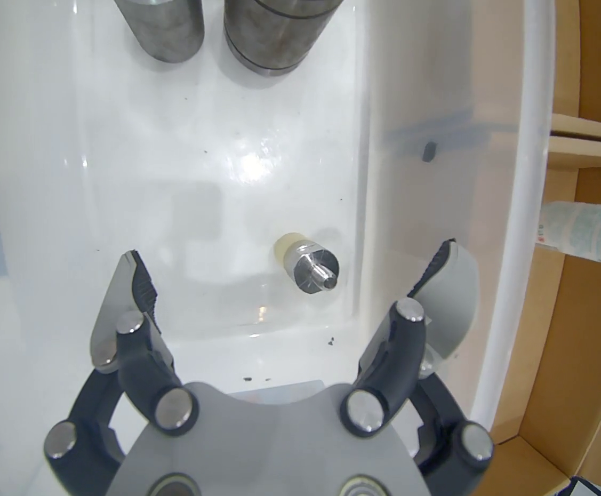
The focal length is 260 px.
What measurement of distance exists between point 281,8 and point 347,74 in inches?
3.51

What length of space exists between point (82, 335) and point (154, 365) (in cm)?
13.4

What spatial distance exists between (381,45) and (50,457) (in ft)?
0.75

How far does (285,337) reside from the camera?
0.19 m

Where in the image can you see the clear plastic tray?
[522, 122]

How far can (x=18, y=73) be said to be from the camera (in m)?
0.11

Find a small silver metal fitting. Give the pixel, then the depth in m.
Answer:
[308,268], 0.130 m

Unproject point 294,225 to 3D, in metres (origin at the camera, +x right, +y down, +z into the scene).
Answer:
(-0.006, -0.016, 0.175)

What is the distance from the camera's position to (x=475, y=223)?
10.7 cm

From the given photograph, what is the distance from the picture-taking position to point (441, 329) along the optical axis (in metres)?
0.09

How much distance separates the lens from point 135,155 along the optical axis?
0.14 meters

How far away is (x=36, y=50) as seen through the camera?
0.355ft

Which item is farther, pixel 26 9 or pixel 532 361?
pixel 532 361

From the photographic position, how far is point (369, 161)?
0.17 meters

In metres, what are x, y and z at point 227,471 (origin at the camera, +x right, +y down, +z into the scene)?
(-0.014, 0.044, 0.049)

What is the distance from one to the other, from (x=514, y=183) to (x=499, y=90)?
0.112ft

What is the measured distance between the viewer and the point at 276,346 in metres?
0.19

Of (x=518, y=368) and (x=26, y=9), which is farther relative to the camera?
(x=518, y=368)

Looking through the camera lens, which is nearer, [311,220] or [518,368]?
[311,220]
